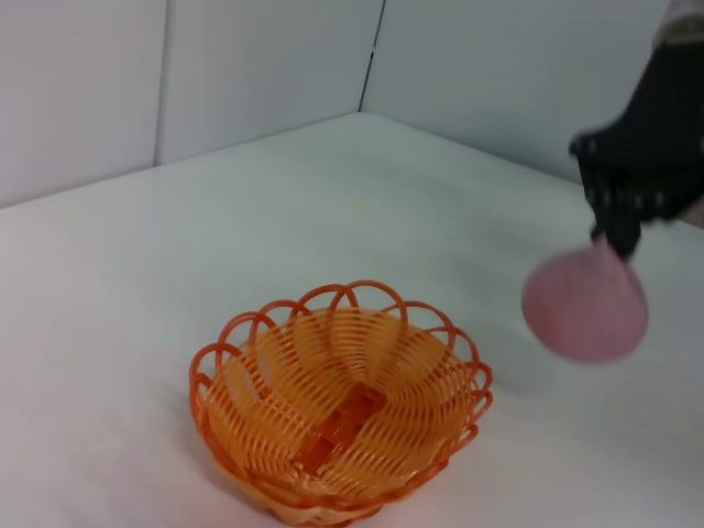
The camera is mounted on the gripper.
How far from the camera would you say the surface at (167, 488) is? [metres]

~0.294 metres

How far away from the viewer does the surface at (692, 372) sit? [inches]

~18.5 inches

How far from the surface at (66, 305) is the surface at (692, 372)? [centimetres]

~41.3 centimetres

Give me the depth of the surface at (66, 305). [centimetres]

~38.7 centimetres

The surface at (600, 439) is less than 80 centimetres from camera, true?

Yes

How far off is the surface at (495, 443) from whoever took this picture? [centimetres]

~36.2 centimetres

